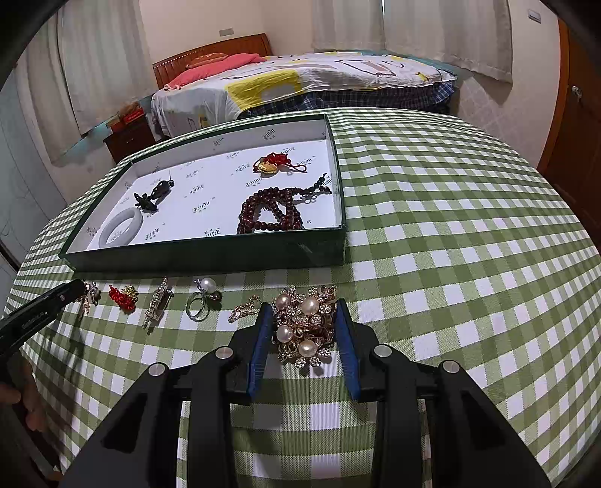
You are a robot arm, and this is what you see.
camera-to-surface at (372, 267) distance:
5.8 inches
the surface at (364, 101) observed depth:
27.4 inches
the surface at (254, 76) depth value:
19.0 inches
the surface at (415, 213) distance from lens:
6.9 inches
the surface at (496, 245) distance from the surface at (381, 347):
6.0 inches
the surface at (381, 347) camera distance:
3.1 inches
